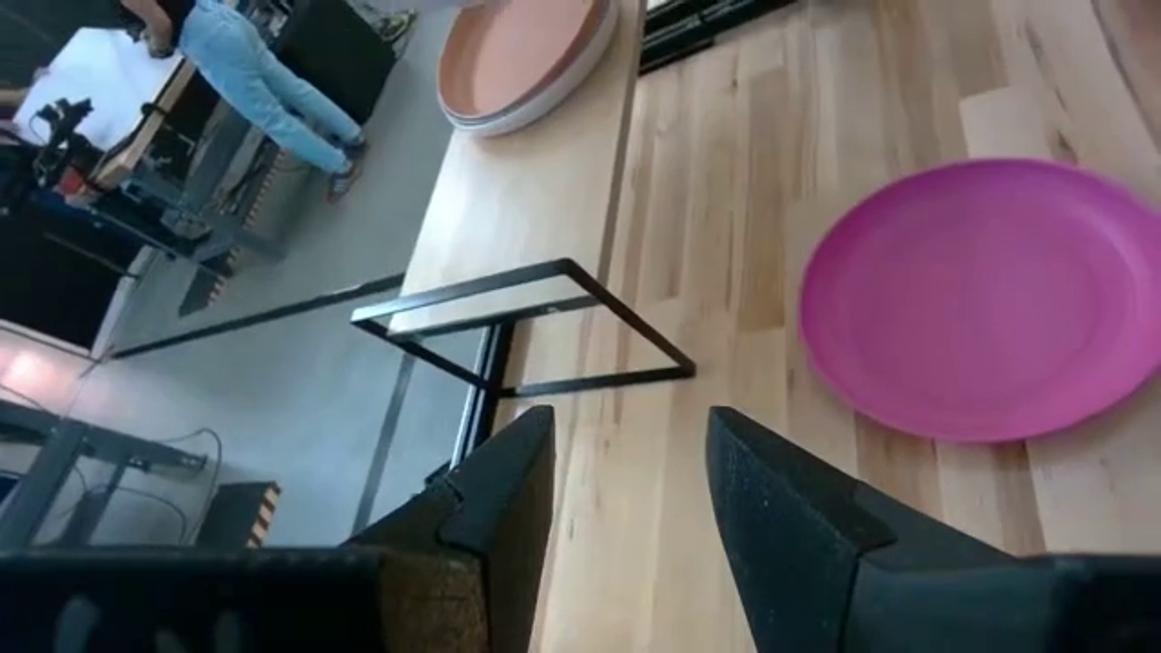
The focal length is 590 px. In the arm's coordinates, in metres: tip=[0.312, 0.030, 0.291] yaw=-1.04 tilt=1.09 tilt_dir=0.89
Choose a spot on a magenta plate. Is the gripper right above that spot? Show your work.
Magenta plate: pixel (982, 307)
Going straight down, the gripper lands at: (916, 641)
Offset right in the picture ≈ 0.095 m
Offset up in the picture ≈ 0.180 m
Picture right, in the arm's axes = (cos(yaw), sin(yaw)) = (cos(-1.04), sin(-1.04)) = (0.506, -0.862)
Picture up, in the arm's axes = (-sin(yaw), cos(yaw)) = (0.862, 0.506)
Move = offset right × picture right + offset up × picture up = 0.095 × (0.506, -0.862) + 0.180 × (0.862, 0.506) = (0.203, 0.009) m
Target = tip + move = (0.312, 0.030) + (0.203, 0.009) = (0.515, 0.039) m
Length of the move = √(0.203² + 0.009²) = 0.203 m
Lined up (within 0.02 m)? 0.203 ≥ 0.02, so no
